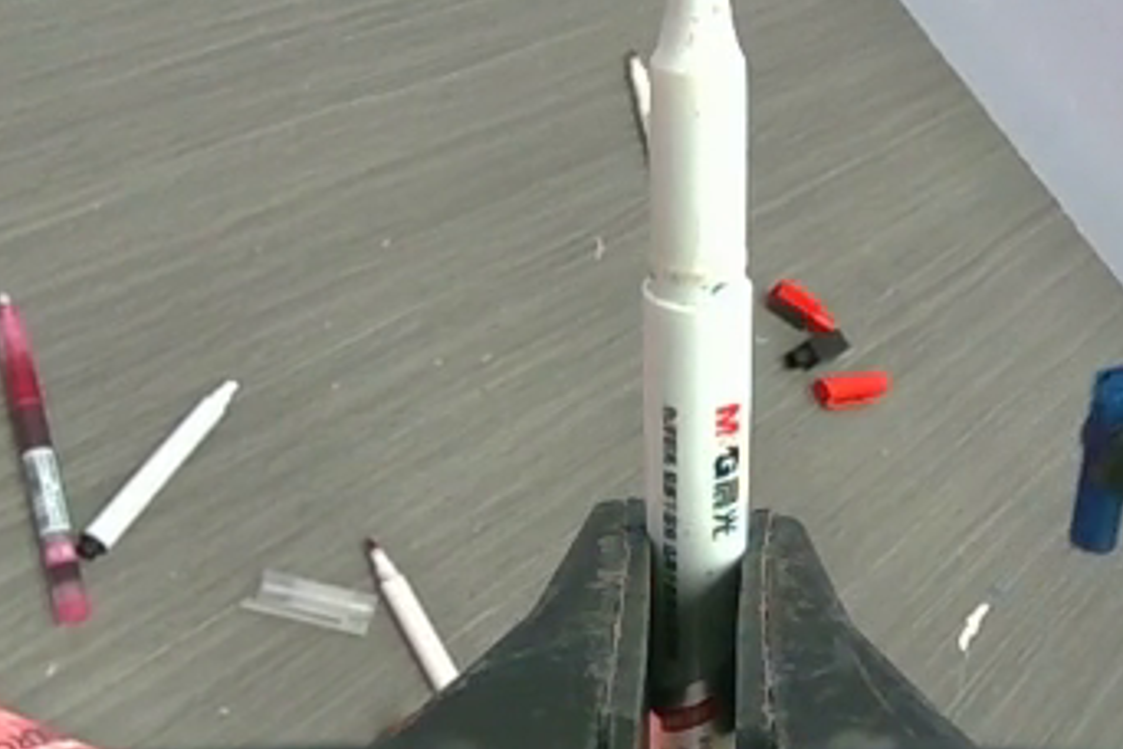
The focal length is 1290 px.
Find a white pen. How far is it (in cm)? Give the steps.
Position in the image: (201, 418)
Edges: (81, 557), (234, 381)
Apparent span = √((234 - 81)² + (557 - 381)²) = 233 px
Actual span ≈ 8.2 cm
Distance from the camera = focal length × actual span / apparent span = 1290 × 8.2 / 233 = 45.4 cm
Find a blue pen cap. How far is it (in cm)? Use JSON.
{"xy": [1121, 399], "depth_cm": 27.6}
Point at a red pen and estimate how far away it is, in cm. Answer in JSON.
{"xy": [14, 349], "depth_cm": 43.4}
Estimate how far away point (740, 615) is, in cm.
10.8
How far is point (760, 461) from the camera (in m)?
0.58
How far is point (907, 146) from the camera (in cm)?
75.3
